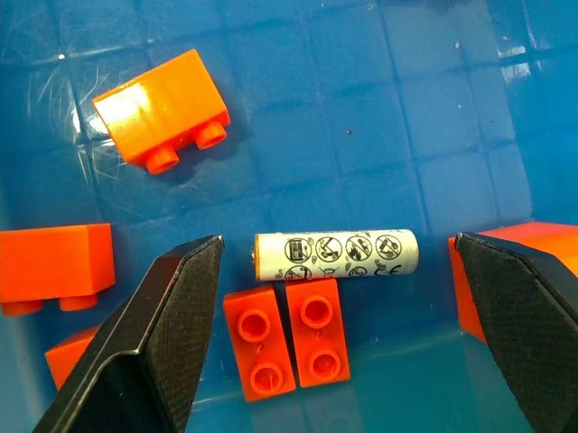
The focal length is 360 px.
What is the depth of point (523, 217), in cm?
12.9
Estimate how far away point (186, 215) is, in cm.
11.3
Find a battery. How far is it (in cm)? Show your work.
Pixel: (320, 254)
Endpoints: (253, 257), (418, 252)
Apparent span = √((418 - 253)² + (257 - 252)²) = 165 px
Physical span ≈ 5.4 cm
Depth = focal length × physical span / apparent span = 360 × 5.4 / 165 = 11.8 cm
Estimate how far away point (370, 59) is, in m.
0.123
